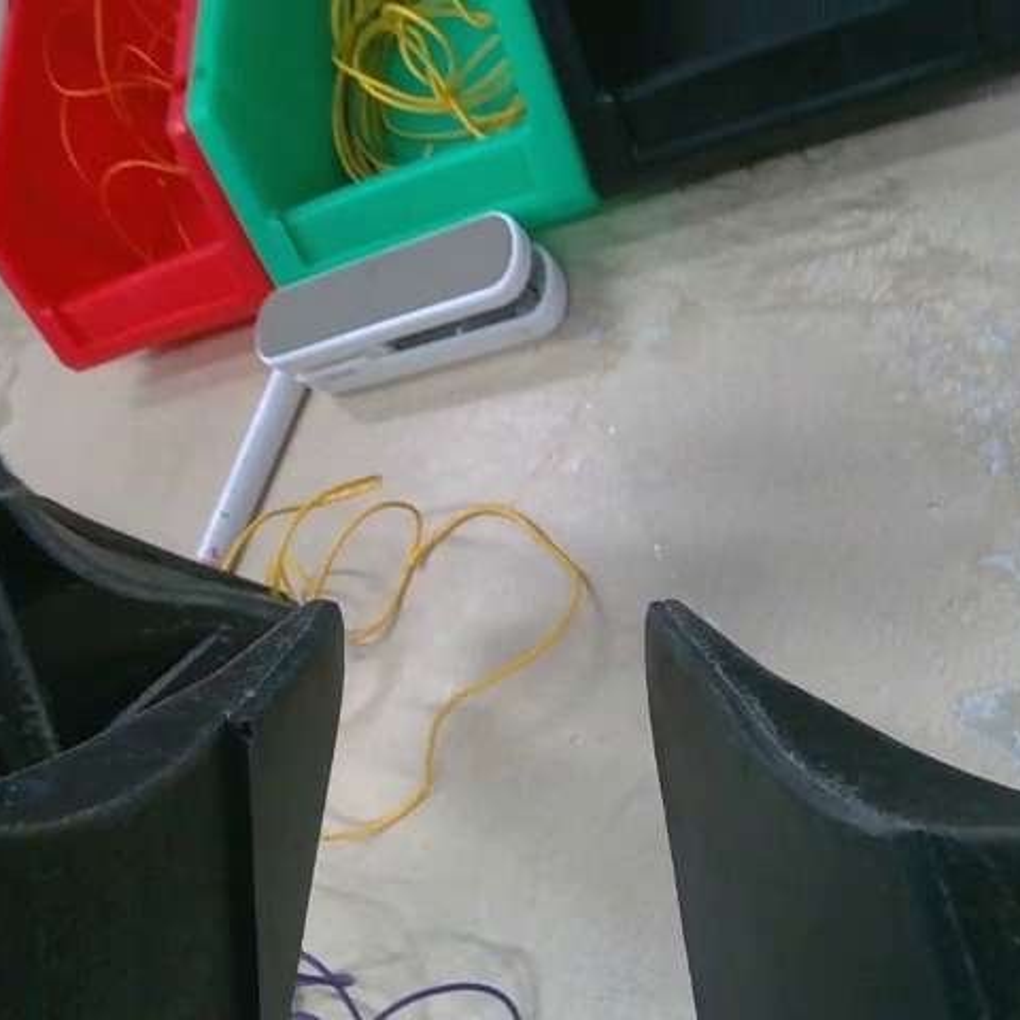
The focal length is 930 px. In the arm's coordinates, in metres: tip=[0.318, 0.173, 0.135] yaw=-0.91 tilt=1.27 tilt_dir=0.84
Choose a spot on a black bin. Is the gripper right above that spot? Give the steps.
Black bin: pixel (706, 83)
Going straight down, the gripper lands at: (724, 707)
Gap right in the picture ≈ 0.024 m
Gap up in the picture ≈ 0.159 m
Picture right, in the arm's axes = (cos(yaw), sin(yaw)) = (cos(-0.91), sin(-0.91)) = (0.614, -0.790)
Picture up, in the arm's axes = (-sin(yaw), cos(yaw)) = (0.790, 0.614)
Move = gap right · picture right + gap up · picture up = 0.024 · (0.614, -0.790) + 0.159 · (0.790, 0.614) = (0.140, 0.079) m
Goal = tip + move = (0.318, 0.173) + (0.140, 0.079) = (0.458, 0.252) m
Length of the move = √(0.140² + 0.079²) = 0.161 m
Lined up (within 0.02 m)? 0.161 ≥ 0.02, so no
